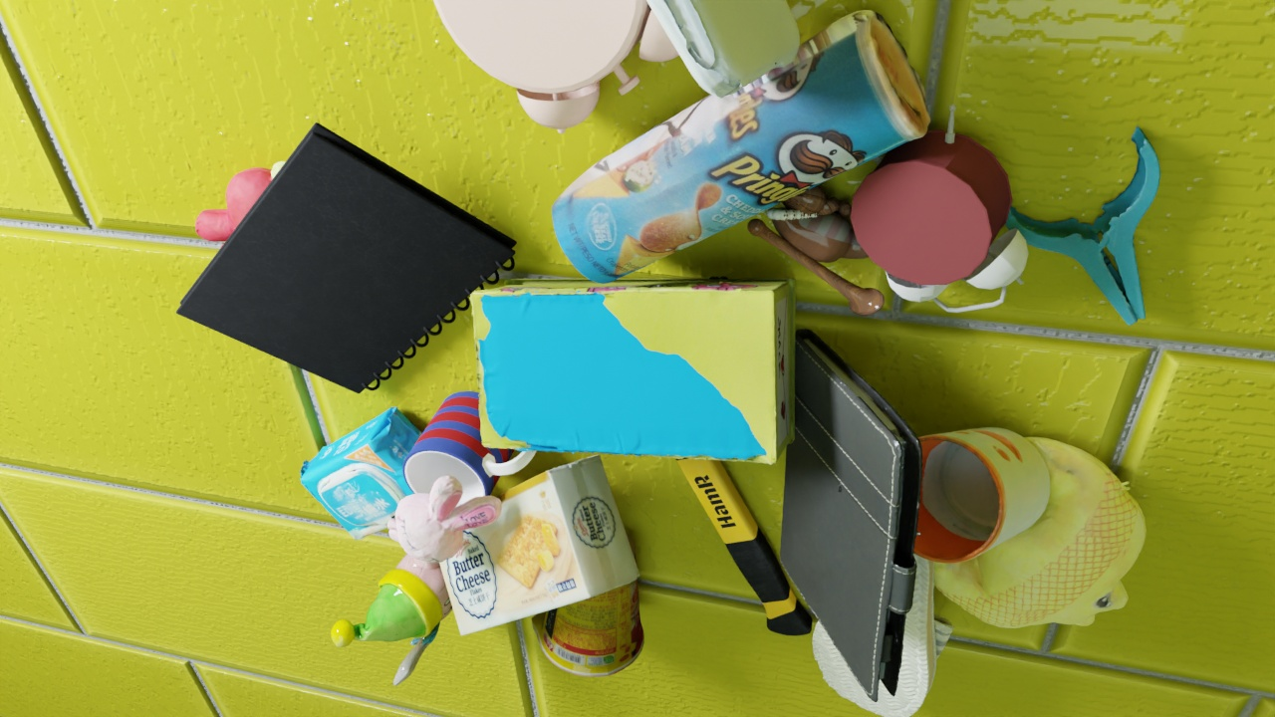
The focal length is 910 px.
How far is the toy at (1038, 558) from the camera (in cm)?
68.3
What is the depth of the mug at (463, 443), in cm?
76.6
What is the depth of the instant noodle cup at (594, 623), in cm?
83.7
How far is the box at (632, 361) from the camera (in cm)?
64.5
